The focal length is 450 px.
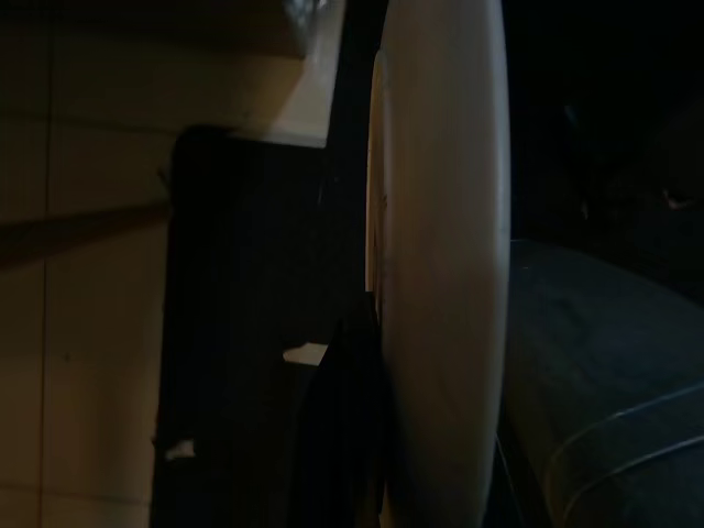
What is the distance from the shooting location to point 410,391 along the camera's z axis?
0.221 feet

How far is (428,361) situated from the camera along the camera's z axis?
0.209ft

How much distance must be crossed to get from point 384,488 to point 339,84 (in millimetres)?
535

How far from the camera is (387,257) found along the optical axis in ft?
0.255

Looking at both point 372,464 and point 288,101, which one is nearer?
point 372,464

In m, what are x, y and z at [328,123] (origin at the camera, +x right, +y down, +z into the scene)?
(-0.035, -0.171, 0.549)

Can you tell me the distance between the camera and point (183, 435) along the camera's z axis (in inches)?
24.26

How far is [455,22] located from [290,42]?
1.656 feet

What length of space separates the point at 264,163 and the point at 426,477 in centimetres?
53.5

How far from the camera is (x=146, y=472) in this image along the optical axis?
2.093ft

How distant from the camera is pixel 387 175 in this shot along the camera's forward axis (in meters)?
0.079

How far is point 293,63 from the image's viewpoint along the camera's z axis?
0.544 meters

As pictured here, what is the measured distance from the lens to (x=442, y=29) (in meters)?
0.065

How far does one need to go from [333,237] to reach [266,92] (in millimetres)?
197

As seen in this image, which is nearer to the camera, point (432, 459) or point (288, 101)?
point (432, 459)

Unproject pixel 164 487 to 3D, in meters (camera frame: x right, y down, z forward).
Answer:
(-0.276, 0.324, 0.633)
